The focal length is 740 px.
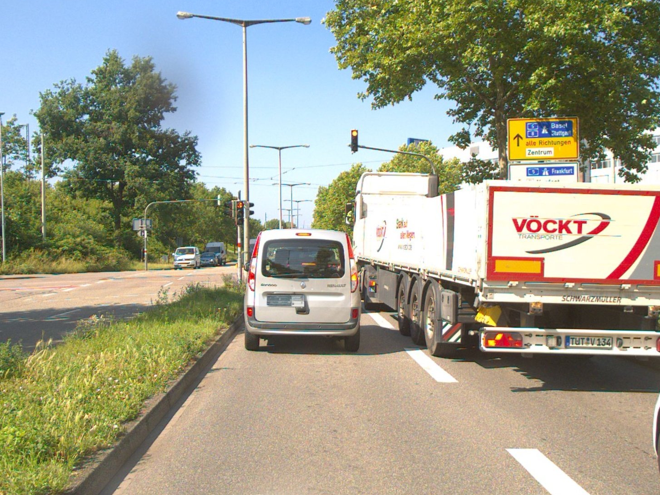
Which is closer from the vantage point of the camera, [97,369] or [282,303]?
[97,369]

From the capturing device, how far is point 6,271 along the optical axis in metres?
47.5

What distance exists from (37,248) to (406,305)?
45.0 m

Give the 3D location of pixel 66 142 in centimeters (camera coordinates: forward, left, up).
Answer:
(7129, 2581, 977)

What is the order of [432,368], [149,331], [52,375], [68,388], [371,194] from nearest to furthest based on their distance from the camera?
[68,388] < [52,375] < [432,368] < [149,331] < [371,194]

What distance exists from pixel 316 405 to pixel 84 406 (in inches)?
92.7

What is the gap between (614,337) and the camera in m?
8.18

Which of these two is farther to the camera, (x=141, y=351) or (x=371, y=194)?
(x=371, y=194)

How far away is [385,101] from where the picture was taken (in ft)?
77.1

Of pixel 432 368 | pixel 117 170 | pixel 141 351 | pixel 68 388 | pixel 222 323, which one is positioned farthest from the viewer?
pixel 117 170

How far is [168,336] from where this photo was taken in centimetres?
954

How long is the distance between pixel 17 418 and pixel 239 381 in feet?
11.1

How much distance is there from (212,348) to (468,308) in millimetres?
3542

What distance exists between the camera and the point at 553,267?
26.9ft

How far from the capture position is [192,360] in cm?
874

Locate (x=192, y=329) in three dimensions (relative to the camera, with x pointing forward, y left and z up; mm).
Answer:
(10747, 2023, -1156)

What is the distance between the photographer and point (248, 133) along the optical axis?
29368mm

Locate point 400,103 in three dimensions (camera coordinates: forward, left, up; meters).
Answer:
(27.77, -2.64, 5.16)

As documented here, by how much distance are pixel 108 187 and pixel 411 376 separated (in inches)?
2795

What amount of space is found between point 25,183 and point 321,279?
66.2 meters

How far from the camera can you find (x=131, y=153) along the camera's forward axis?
7489 centimetres

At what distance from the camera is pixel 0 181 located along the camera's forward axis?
197 ft

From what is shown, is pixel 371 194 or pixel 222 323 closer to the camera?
pixel 222 323
